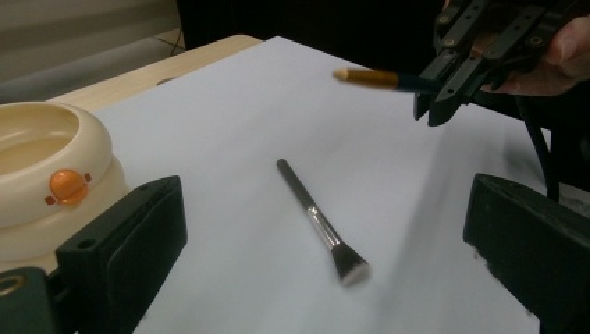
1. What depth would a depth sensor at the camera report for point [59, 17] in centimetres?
120.3 centimetres
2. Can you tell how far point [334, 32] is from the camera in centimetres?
115.4 centimetres
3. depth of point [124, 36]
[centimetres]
146.6 centimetres
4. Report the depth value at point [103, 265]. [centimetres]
5.6 centimetres
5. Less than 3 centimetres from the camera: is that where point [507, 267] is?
No
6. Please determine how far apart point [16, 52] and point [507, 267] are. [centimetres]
159.4 centimetres
